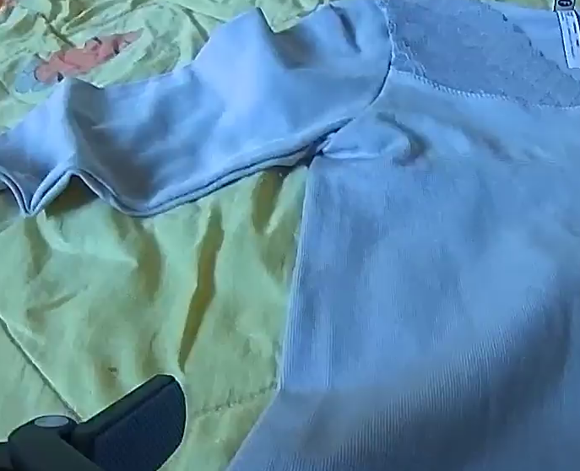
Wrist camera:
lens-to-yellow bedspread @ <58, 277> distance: 0.263 meters
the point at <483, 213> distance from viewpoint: 0.260 meters
